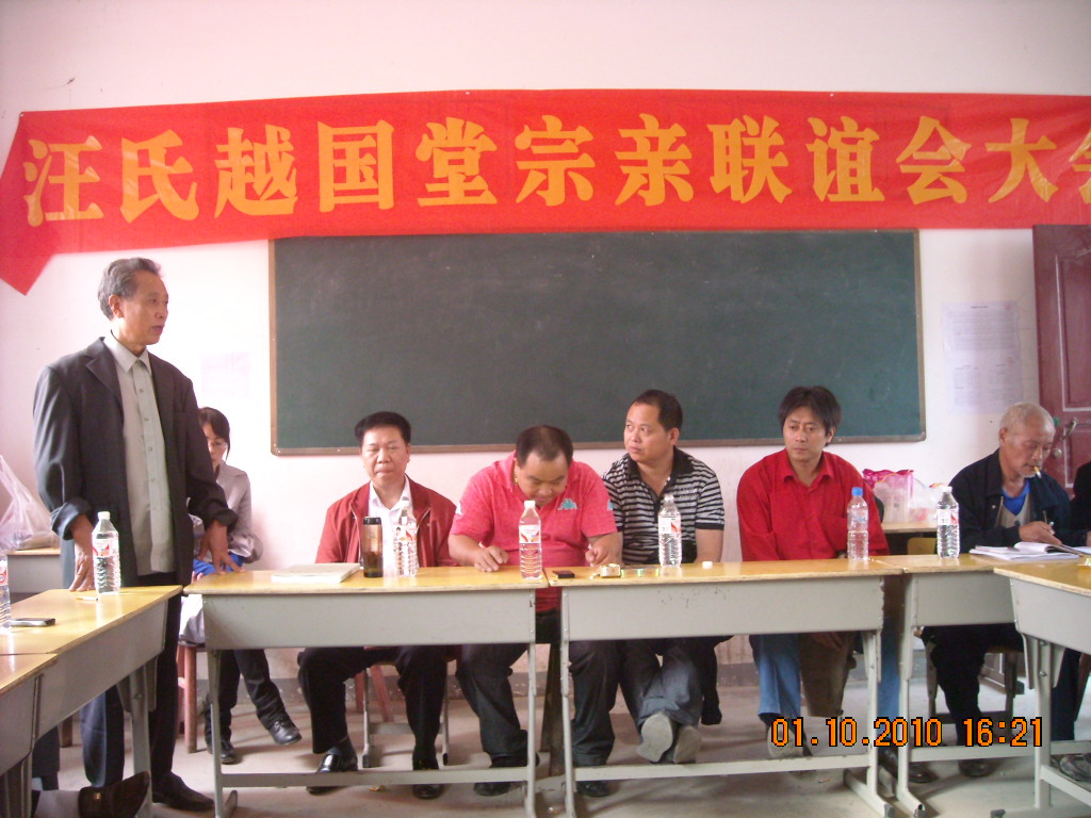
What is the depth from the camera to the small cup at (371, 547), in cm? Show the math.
Opposite edges: (371, 516), (372, 578)
Real size parallel to the image plane ≈ 19.0 cm
Apparent size = sqrt((372 - 371)^2 + (578 - 516)^2) = 62 px
Focal length ≈ 1100 px
Depth = focal length * real size / apparent size = 1100 * 19.0 / 62 = 337.1 cm
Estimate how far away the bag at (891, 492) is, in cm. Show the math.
Opposite edges: (884, 469), (884, 522)
Real size parallel to the image plane ≈ 23.0 cm
Apparent size = 522 - 469 = 53 px
Depth = focal length * real size / apparent size = 1100 * 23.0 / 53 = 477.4 cm
